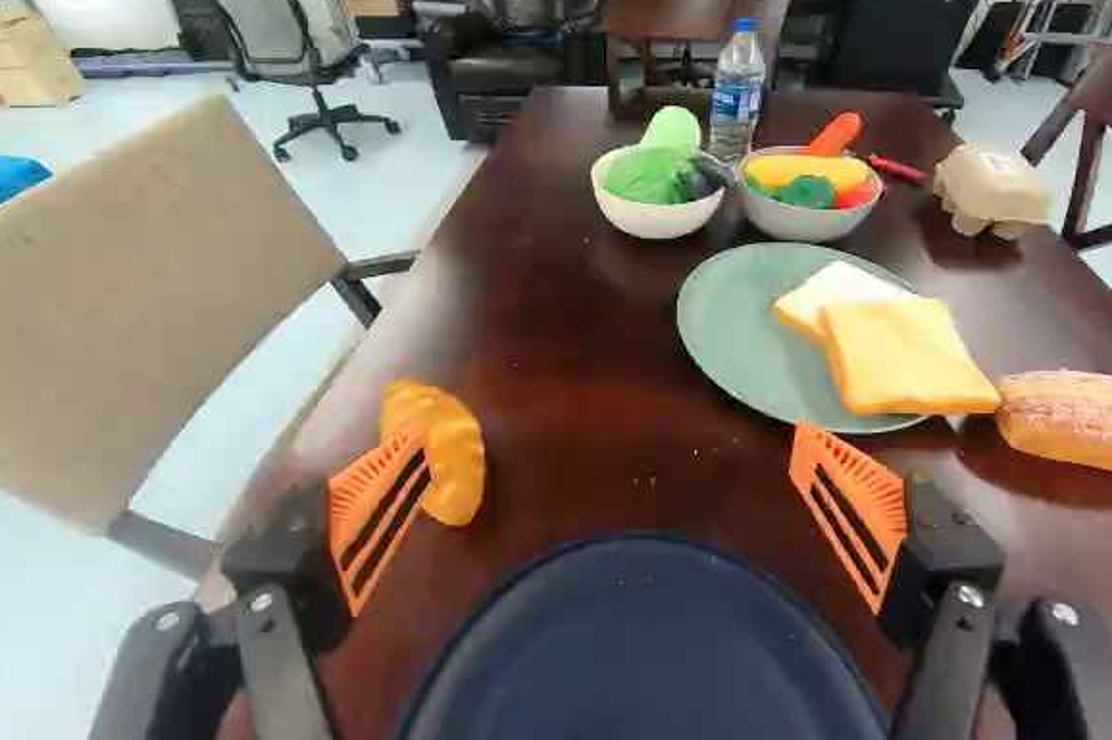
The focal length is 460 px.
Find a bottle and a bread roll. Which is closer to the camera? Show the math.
Bottle: at (737, 93), depth ≈ 58.1 cm
Bread roll: at (1093, 421), depth ≈ 31.8 cm
Compare the depths: 31.8 < 58.1
Closer: bread roll
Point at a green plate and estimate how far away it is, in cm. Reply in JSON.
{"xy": [741, 325], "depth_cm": 45.0}
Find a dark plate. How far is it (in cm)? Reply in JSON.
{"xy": [631, 689], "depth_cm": 24.9}
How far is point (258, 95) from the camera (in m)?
3.02
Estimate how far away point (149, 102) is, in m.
3.00
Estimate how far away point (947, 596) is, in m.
0.11
